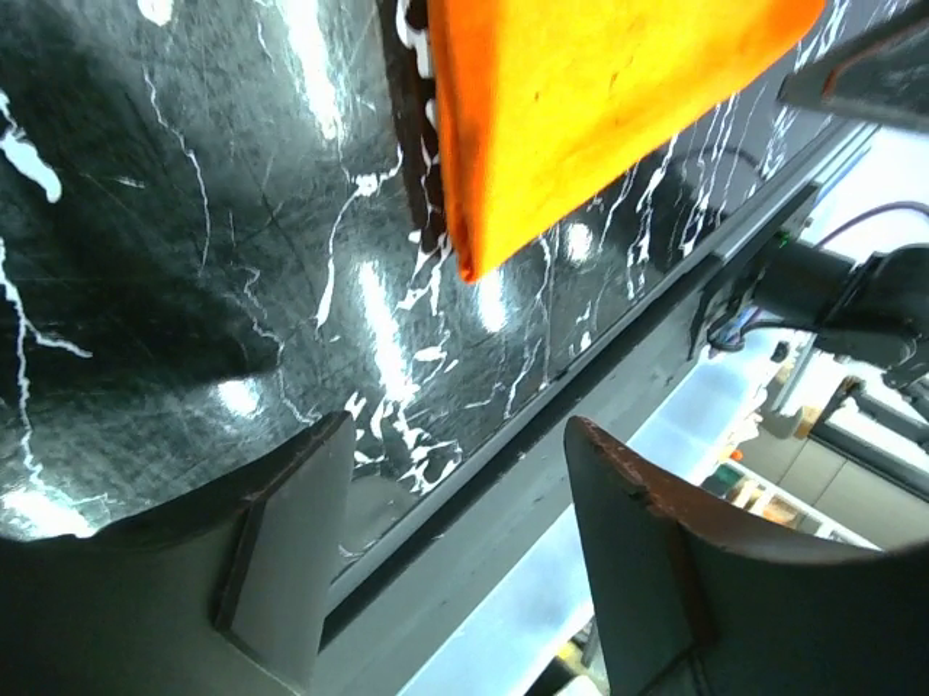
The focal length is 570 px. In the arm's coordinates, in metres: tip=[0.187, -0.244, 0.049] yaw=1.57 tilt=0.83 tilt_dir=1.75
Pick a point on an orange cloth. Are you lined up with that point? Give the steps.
Orange cloth: at (559, 93)
Where the gripper would land if it went straight down: (360, 354)
Error right in the image ≈ 0.068 m
Error up in the image ≈ 0.063 m
Image right, in the arm's axes = (cos(yaw), sin(yaw)) = (cos(1.57), sin(1.57)) = (0.001, 1.000)
Image up, in the arm's axes = (-sin(yaw), cos(yaw)) = (-1.000, 0.001)
Move = error right × image right + error up × image up = 0.068 × (0.001, 1.000) + 0.063 × (-1.000, 0.001) = (-0.063, 0.068) m
New position = tip + move = (0.187, -0.244) + (-0.063, 0.068) = (0.124, -0.176) m
Length of the move = √((-0.063)² + 0.068²) = 0.093 m
Lined up (within 0.02 m)? 0.093 ≥ 0.02, so no
